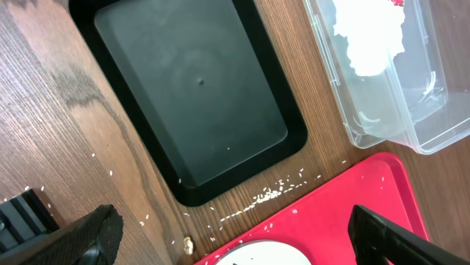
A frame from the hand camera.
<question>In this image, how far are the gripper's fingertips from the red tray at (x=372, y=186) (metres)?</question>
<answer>0.377 metres</answer>
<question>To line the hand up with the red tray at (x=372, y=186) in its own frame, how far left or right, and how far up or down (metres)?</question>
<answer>0.226 metres right, 0.179 metres down</answer>
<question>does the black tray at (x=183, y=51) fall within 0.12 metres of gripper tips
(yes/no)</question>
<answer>no</answer>
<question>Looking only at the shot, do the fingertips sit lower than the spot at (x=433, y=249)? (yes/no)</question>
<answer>no</answer>
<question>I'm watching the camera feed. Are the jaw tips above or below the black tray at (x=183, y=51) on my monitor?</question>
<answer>below</answer>
